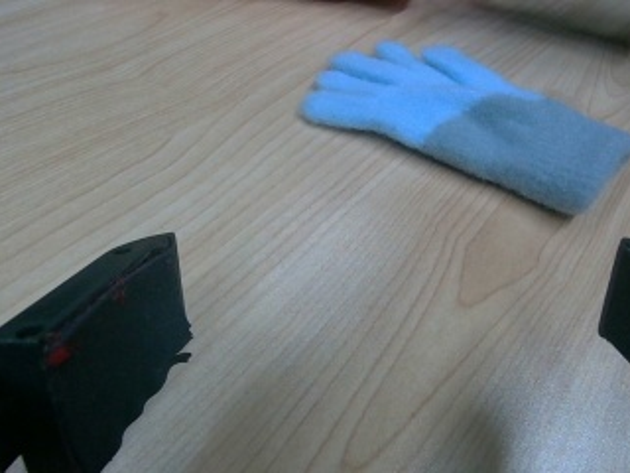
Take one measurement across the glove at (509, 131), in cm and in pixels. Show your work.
Real size ~ 12.8 cm
Opposite edges: (332, 67), (617, 170)
Size in pixels = sqrt((617 - 332)**2 + (170 - 67)**2) = 303 px
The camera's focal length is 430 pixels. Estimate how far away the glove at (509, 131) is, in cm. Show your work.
Depth = focal length * real size / size in pixels = 430 * 12.8 / 303 = 18.2 cm
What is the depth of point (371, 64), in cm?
19.9
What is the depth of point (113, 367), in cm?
6.6
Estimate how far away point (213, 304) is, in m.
0.125
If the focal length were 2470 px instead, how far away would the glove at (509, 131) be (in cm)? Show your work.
Depth = focal length * real size / size in pixels = 2470 * 12.8 / 303 = 104.3 cm
